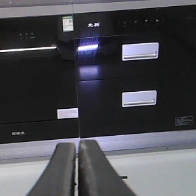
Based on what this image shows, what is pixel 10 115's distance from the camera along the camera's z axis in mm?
1548

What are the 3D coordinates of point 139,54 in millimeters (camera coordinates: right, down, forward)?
(185, -195, 1506)

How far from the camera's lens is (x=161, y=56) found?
59.98 inches

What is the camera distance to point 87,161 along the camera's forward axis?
10.2cm

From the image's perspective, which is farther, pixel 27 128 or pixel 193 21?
pixel 27 128

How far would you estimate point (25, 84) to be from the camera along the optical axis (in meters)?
1.49

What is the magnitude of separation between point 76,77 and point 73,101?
123 mm

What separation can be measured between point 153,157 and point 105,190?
65.10 inches

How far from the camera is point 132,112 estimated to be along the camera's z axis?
1.64 meters

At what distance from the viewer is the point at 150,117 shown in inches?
65.39

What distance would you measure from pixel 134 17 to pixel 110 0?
0.13 meters

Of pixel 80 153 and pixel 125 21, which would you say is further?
pixel 125 21

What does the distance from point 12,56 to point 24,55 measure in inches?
2.07

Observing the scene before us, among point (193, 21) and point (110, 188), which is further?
point (193, 21)

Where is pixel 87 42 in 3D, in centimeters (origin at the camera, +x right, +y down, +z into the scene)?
(-4.5, -24.0, 144.9)

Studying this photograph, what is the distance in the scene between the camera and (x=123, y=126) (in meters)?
1.67

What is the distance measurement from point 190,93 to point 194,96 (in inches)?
0.91

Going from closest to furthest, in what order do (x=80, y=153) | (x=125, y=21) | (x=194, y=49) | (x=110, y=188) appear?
(x=110, y=188)
(x=80, y=153)
(x=125, y=21)
(x=194, y=49)

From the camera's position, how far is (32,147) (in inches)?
65.13

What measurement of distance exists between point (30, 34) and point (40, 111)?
1.211 feet

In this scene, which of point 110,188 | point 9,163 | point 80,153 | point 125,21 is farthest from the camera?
point 9,163

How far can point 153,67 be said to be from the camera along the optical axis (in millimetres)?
1543

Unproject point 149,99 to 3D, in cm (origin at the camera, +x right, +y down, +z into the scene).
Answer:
(24.1, 0.7, 161.6)
